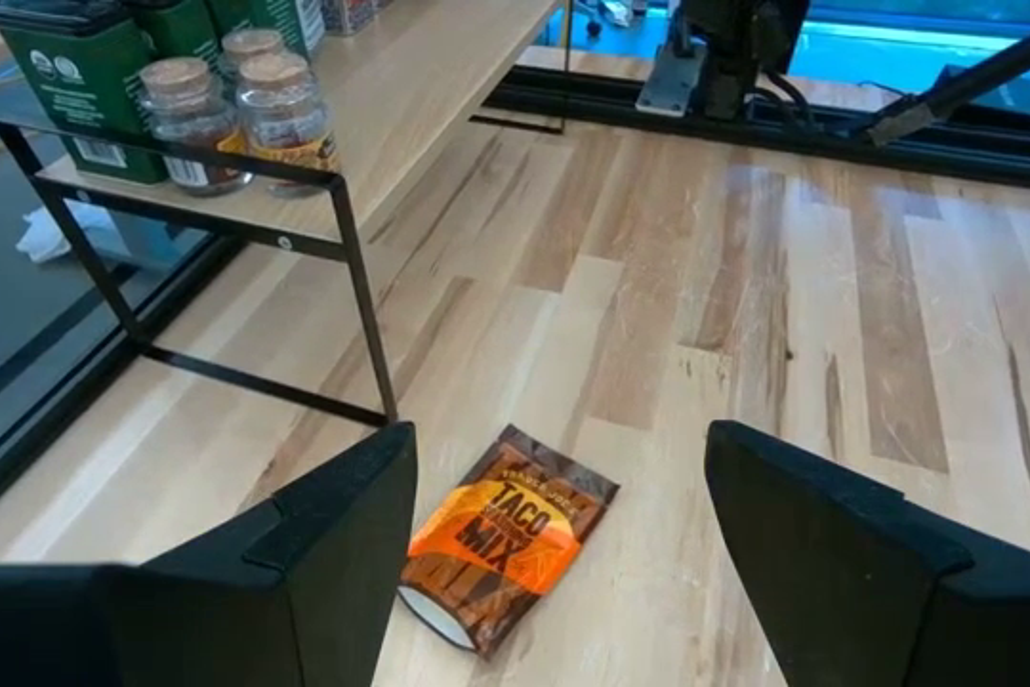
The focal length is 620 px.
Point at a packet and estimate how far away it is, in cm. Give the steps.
Pixel: (498, 542)
Opposite edges: (450, 494), (554, 582)
Span in pixels = sqrt((554 - 450)^2 + (582 - 494)^2) = 136 px
Physical span: about 7.5 cm
Depth = focal length * physical span / span in pixels = 620 * 7.5 / 136 = 34.2 cm
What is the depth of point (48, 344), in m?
1.53
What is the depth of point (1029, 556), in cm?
6.1
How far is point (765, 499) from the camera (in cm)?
8.5
